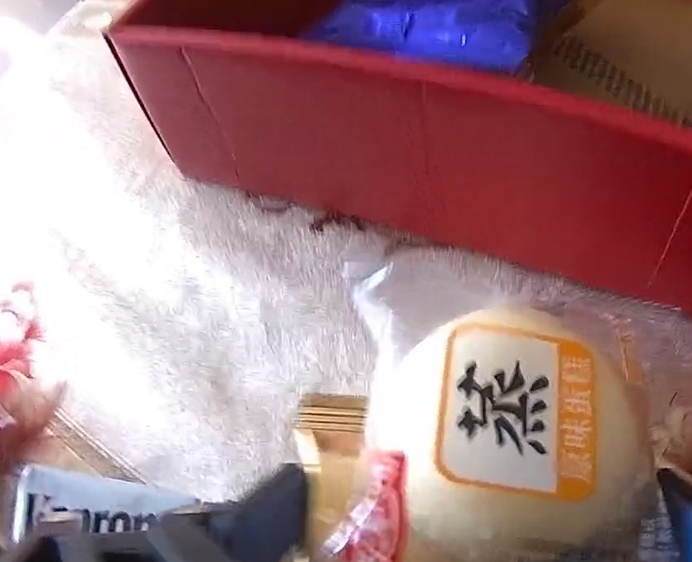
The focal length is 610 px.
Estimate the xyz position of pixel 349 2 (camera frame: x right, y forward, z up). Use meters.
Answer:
(-0.002, 0.190, 0.092)

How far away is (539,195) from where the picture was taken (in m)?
0.144

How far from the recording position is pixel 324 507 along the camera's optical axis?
117 millimetres

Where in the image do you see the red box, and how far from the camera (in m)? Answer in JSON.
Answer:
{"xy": [553, 174], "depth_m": 0.135}

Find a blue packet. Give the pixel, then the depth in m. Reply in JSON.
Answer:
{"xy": [462, 1], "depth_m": 0.167}

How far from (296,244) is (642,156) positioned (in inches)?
4.44

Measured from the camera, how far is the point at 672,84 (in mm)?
204

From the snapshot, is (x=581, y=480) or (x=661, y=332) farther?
(x=661, y=332)

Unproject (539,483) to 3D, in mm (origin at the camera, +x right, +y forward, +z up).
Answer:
(33, 101, -36)

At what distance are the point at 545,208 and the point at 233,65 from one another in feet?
0.291

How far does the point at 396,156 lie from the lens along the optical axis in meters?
0.156

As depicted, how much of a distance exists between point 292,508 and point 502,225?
0.092 m

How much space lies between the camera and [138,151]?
23.5 cm

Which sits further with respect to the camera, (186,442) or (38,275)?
(38,275)

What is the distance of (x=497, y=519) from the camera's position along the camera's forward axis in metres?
0.100

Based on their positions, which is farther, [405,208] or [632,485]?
[405,208]

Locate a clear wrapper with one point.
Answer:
[511,446]

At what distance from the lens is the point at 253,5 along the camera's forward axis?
0.216m

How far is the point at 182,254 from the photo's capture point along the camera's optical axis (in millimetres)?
204

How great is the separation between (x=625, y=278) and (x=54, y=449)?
0.594 feet
